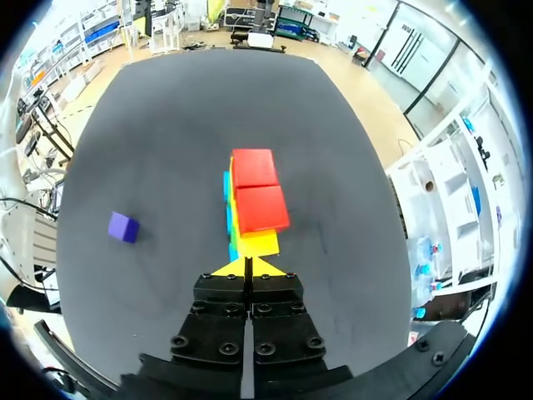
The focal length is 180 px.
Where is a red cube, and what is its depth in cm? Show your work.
Position in the image: (261, 208)
Edges: (237, 211), (285, 207)
Span in the image = √((285 − 237)² + (211 − 207)²) = 48 px
Real span ≈ 3.2 cm
Depth = focal length × real span / span in the image = 180 × 3.2 / 48 = 12.0 cm
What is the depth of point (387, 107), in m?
2.103
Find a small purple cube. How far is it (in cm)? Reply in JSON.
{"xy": [122, 228], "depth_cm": 16.6}
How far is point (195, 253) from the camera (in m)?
0.201
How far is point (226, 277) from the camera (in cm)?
8.3
